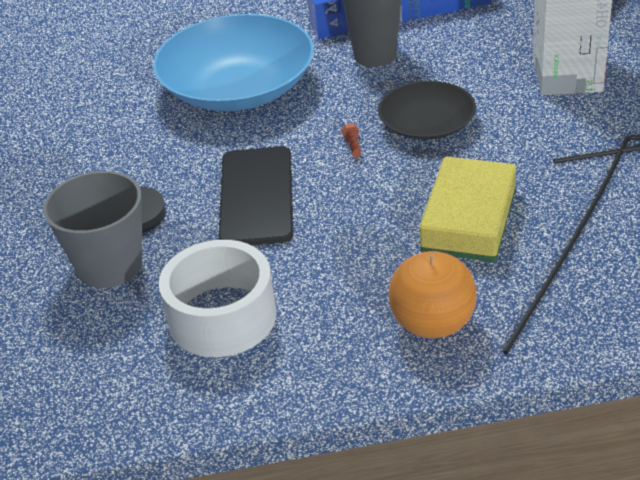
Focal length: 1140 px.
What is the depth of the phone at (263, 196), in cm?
110.8
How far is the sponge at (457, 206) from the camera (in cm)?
101.3
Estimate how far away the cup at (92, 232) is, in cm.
103.0
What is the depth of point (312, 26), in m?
1.33
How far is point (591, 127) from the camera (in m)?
1.15
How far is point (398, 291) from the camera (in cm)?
91.5
